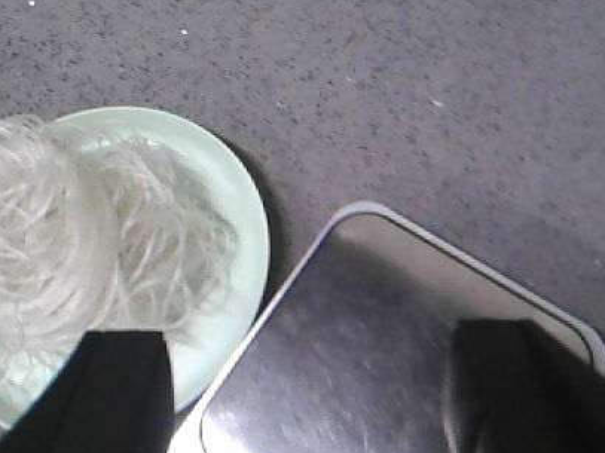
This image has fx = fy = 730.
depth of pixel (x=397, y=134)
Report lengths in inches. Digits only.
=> 16.2
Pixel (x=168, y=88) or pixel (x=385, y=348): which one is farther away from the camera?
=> pixel (x=168, y=88)
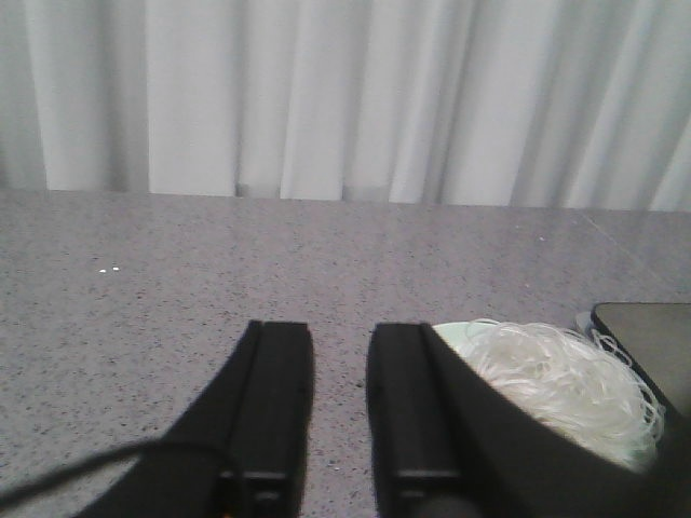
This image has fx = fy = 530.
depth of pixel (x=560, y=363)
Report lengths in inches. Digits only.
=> 13.0
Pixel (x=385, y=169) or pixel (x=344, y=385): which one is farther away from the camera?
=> pixel (x=385, y=169)
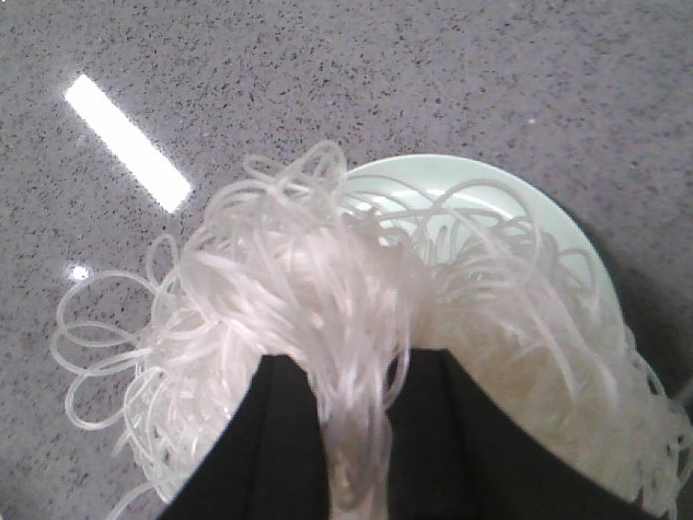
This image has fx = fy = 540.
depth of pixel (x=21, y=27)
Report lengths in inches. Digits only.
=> 16.5
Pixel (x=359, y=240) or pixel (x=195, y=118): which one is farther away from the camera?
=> pixel (x=195, y=118)
